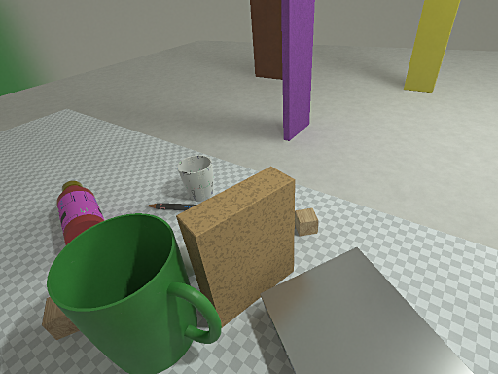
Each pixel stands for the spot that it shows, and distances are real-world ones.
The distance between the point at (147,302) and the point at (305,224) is 8.5 inches.
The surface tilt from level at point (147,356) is 87 degrees.
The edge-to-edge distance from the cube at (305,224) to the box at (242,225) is 1.7 inches.
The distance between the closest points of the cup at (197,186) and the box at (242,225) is 5.8 inches.
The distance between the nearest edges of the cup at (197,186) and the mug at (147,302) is 5.9 inches.
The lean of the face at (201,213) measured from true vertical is 90 degrees.
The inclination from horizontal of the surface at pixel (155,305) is 89 degrees.
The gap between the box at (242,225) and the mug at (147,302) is 0.2 inches.
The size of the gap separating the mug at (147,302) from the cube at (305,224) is 6.0 inches.
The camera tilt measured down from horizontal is 36 degrees.
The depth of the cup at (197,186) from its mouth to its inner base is 2.2 inches.
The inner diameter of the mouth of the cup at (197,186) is 1.9 inches.
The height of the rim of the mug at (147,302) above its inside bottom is 4.2 inches.
